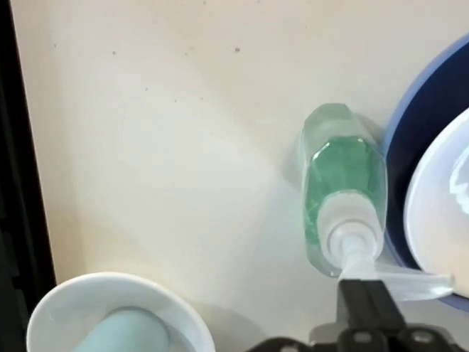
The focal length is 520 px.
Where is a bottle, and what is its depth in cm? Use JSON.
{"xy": [346, 188], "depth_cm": 23.9}
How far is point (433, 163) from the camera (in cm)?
28.1
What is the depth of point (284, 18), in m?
0.312
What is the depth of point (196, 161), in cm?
35.4
